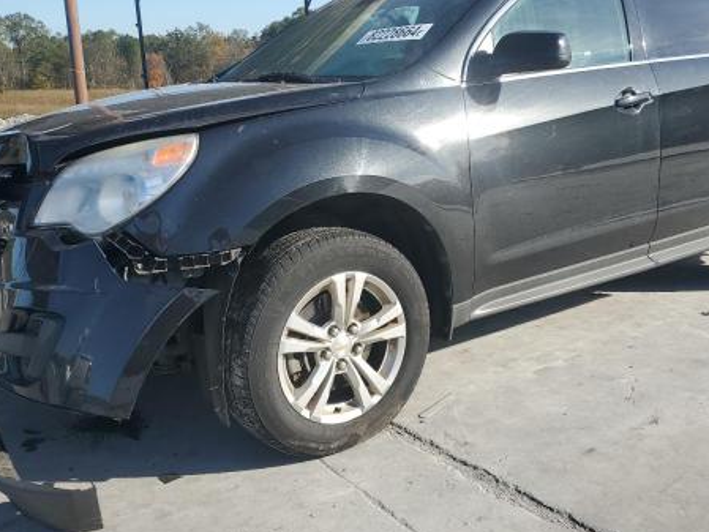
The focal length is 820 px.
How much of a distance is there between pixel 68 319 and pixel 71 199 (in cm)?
36

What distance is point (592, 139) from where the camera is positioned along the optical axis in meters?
3.39

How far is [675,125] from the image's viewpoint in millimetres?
3697

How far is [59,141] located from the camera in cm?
256

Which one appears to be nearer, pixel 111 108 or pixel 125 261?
pixel 125 261

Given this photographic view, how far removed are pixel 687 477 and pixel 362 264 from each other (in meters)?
1.25

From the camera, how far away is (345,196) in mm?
2812

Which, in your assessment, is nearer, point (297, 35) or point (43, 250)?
point (43, 250)

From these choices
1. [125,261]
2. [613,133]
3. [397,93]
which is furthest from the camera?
[613,133]

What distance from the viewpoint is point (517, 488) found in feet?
8.37

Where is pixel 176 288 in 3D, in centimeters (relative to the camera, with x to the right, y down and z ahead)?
(-53, 7, 245)

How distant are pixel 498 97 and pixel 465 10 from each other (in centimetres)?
39

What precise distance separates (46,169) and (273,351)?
2.93 ft

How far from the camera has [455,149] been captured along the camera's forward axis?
299 cm

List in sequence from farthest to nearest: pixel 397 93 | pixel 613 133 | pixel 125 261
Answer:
1. pixel 613 133
2. pixel 397 93
3. pixel 125 261

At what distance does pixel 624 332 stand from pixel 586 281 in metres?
0.52

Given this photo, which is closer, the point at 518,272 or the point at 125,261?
the point at 125,261

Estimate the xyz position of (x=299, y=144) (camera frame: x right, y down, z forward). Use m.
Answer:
(-0.18, -0.40, 2.65)

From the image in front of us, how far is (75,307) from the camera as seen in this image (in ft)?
7.94

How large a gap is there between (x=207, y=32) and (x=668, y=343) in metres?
67.3

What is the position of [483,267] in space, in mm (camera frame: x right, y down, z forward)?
(504, 6, 3148)

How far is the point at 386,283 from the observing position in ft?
9.40

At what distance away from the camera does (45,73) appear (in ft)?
186
